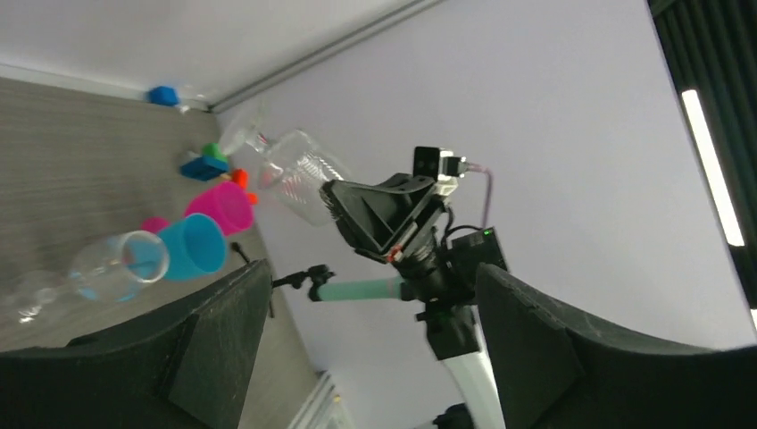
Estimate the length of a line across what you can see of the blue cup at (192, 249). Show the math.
Real span ~ 8.6 cm
Opposite edges: (186, 216), (198, 276)
Span in the image = sqrt((198 - 186)**2 + (276 - 216)**2) = 61 px
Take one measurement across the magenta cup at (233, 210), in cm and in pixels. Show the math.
Real span ~ 9.0 cm
Opposite edges: (200, 194), (252, 220)
Span in the image = sqrt((252 - 200)**2 + (220 - 194)**2) = 58 px
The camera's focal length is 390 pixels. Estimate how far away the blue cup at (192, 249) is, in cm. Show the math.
Distance from the camera = focal length * real span / span in the image = 390 * 8.6 / 61 = 55.0 cm
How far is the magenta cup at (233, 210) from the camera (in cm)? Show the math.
Distance from the camera = focal length * real span / span in the image = 390 * 9.0 / 58 = 60.5 cm
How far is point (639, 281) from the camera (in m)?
0.785
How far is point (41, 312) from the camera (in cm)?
46.4
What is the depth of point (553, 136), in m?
0.784
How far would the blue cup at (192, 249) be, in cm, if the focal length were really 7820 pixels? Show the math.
Distance from the camera = focal length * real span / span in the image = 7820 * 8.6 / 61 = 1102.5 cm
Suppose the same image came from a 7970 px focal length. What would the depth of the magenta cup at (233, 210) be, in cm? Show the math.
Distance from the camera = focal length * real span / span in the image = 7970 * 9.0 / 58 = 1236.7 cm
